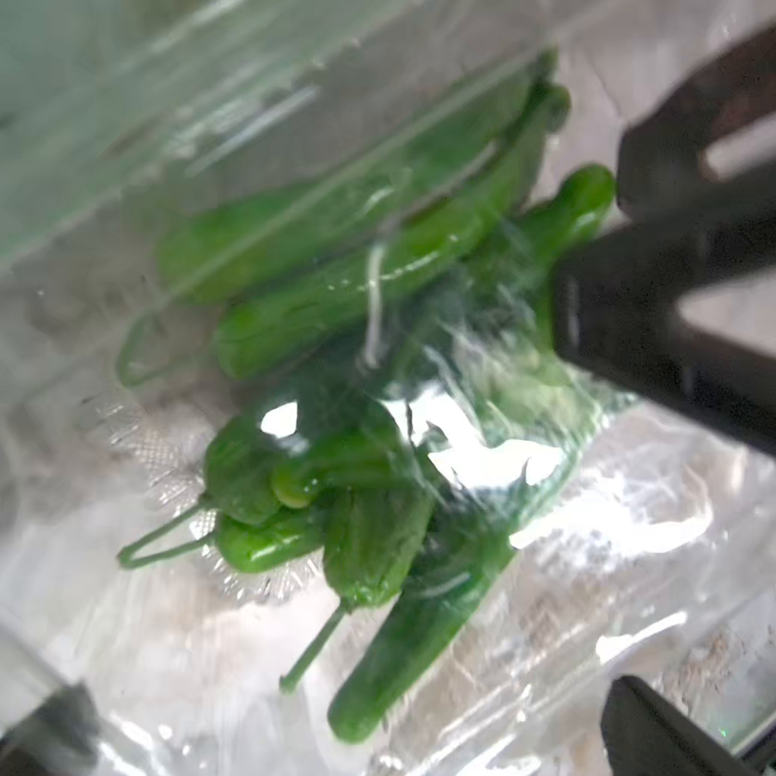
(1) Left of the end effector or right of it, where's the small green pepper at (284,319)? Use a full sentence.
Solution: With respect to the fingers, the small green pepper at (284,319) is located on the left.
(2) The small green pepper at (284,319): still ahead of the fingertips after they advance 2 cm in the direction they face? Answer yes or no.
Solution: Yes.
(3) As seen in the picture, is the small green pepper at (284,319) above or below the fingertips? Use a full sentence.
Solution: The small green pepper at (284,319) appears above the fingertips in the picture.
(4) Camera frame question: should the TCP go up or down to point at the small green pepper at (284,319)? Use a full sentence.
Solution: For pointing at the small green pepper at (284,319), the required shift in the wrist image is up.
